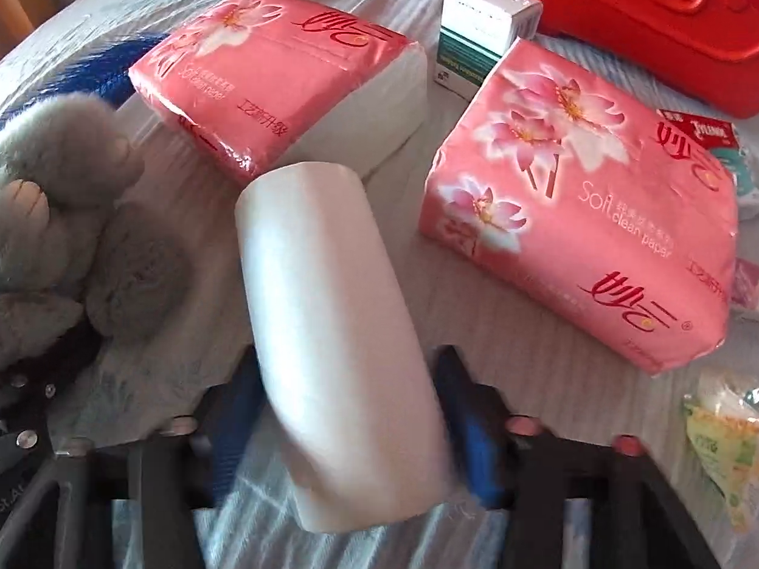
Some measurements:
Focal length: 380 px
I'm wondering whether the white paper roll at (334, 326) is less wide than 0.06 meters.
Yep
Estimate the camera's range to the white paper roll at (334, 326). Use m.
0.088 meters from the camera.
